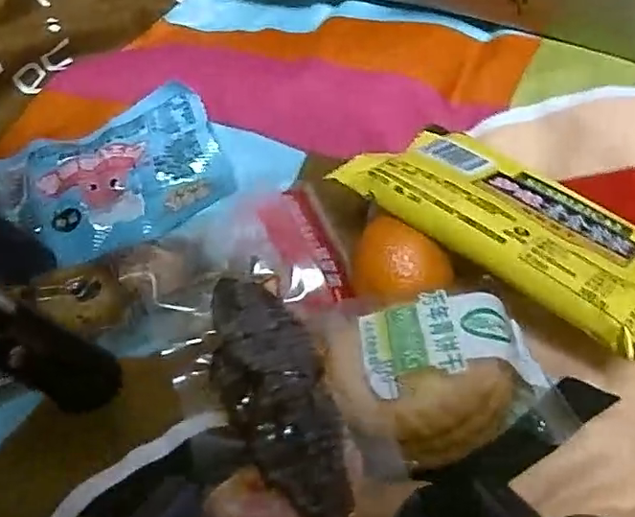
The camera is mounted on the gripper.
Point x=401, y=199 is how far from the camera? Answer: It's roughly 21.4 cm from the lens.
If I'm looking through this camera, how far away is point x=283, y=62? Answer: Estimated at 28.2 cm.
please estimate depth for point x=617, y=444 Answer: 17.4 cm from the camera.
